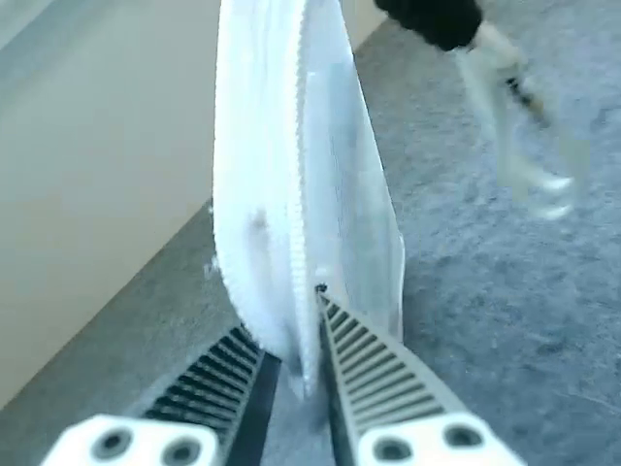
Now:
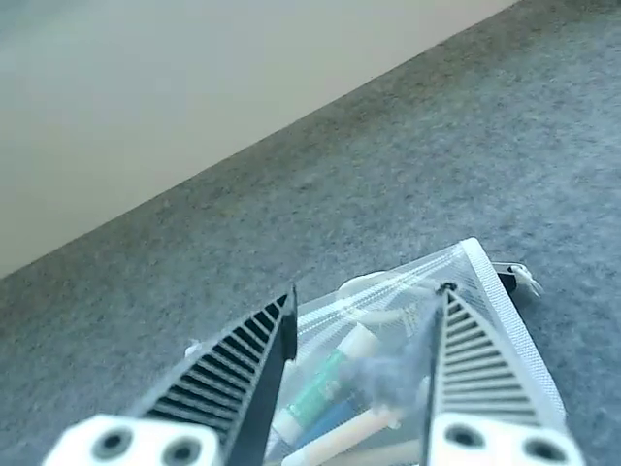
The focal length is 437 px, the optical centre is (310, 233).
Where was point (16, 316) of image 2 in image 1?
[36, 431]
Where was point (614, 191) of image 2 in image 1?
[565, 129]
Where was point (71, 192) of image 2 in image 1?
[55, 293]
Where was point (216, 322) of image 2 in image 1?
hidden
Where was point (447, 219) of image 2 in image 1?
[415, 207]
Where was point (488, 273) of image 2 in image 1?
moved
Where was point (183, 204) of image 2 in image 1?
[166, 270]
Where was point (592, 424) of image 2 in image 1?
[611, 370]
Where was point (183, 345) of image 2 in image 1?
hidden
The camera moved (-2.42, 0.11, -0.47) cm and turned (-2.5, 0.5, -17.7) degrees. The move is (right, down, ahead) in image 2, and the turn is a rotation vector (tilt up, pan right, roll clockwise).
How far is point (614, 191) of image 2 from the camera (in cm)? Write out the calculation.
Same point in image 1: (565, 129)
Lens distortion: small
Corrected for the turn = (565, 129) rotated by (2.5, -0.5, 17.7) degrees = (584, 192)
Disparity in x = 584 - 614 = -30 px
Pixels from centre = 584 - 310 = 274 px
Depth = (focal length * move right - pixels from centre * move ahead) / disparity = (437 * (-2.42) - 274 * (-0.47)) / (-30) = (-1057.54 - (-128.78)) / (-30) = -928.76 / (-30) = 31.0 cm
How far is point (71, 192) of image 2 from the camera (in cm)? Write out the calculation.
Same point in image 1: (55, 293)
Lens distortion: small
Corrected for the turn = (55, 293) rotated by (2.5, -0.5, 17.7) degrees = (47, 193)
Disparity in x = 47 - 71 = -24 px
Pixels from centre = 47 - 310 = -263 px
Depth = (focal length * move right - pixels from centre * move ahead) / disparity = (437 * (-2.42) - (-263) * (-0.47)) / (-24) = (-1057.54 - 123.61) / (-24) = -1181.15 / (-24) = 49.2 cm
